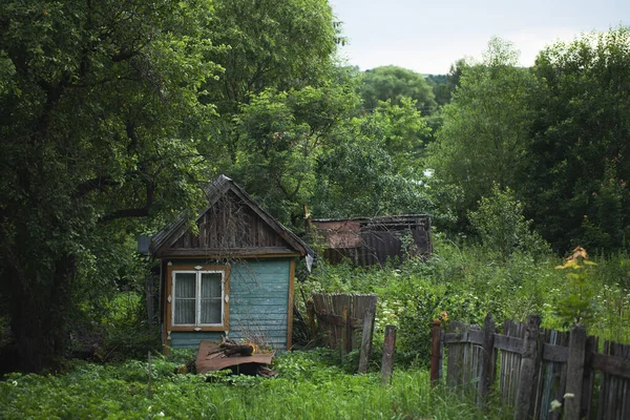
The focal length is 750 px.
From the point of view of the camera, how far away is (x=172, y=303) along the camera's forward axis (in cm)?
1864

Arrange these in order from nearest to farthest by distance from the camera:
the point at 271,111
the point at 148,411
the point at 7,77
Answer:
the point at 148,411 → the point at 7,77 → the point at 271,111

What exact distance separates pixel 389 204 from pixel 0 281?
17.4 m

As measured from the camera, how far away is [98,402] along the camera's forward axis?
10.4 metres

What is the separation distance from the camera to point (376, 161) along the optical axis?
29.0 m

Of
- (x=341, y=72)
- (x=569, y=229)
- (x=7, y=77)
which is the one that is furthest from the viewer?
(x=341, y=72)

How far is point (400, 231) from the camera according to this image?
26.3 meters

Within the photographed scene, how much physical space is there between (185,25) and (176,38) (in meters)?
2.38

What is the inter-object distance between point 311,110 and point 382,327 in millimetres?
13853

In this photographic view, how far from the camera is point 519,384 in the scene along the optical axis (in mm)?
7934

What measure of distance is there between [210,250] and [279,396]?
7.75 meters

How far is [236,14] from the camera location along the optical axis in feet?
110

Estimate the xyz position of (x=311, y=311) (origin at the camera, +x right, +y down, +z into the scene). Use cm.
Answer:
(-9, 247, 1822)

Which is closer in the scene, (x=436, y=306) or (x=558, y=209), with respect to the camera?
(x=436, y=306)

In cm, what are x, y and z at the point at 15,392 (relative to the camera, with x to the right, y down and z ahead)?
(-444, 270, 1105)

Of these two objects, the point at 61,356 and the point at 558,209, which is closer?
the point at 61,356

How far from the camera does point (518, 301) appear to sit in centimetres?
1448

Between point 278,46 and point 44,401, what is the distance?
25818 mm

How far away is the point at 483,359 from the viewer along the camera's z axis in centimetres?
877

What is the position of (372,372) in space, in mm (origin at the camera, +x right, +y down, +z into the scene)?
(1011, 2866, 13180)

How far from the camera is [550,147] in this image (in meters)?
32.7

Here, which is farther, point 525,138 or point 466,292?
point 525,138

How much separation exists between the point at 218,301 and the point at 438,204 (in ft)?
57.5
